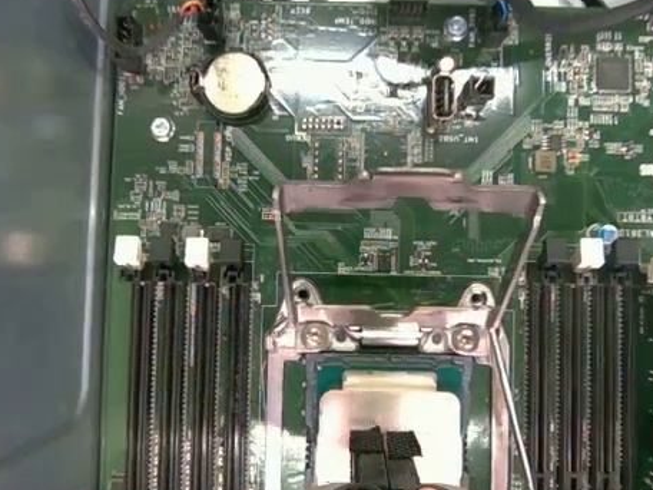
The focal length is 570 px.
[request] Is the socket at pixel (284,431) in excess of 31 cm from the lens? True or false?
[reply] false
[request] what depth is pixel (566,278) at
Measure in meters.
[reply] approx. 0.175 m
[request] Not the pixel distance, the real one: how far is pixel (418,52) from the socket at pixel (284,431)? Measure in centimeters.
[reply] approx. 13.0 cm
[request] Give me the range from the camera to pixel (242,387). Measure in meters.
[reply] approx. 0.181 m
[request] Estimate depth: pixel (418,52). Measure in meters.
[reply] approx. 0.185 m
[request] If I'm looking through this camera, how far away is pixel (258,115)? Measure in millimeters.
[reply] approx. 186 mm
